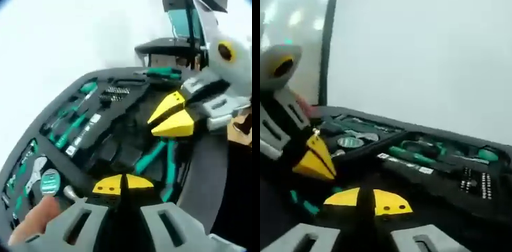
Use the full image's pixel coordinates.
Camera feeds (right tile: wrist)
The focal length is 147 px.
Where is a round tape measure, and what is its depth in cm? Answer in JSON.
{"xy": [351, 142], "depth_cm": 29.9}
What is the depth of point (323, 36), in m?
0.94
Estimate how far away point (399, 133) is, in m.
0.37
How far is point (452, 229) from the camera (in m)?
0.10
